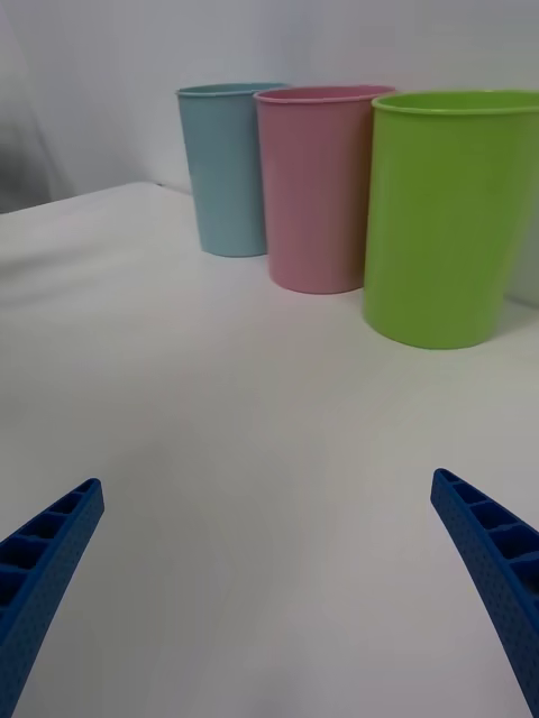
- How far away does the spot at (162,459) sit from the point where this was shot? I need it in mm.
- 358 millimetres
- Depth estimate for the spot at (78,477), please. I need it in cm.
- 34.4 centimetres
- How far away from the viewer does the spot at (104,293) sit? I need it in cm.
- 60.6 centimetres
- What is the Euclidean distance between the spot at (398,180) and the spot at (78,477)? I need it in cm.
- 37.2 centimetres
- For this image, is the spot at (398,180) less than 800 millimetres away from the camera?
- yes
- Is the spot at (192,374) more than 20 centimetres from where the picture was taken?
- yes
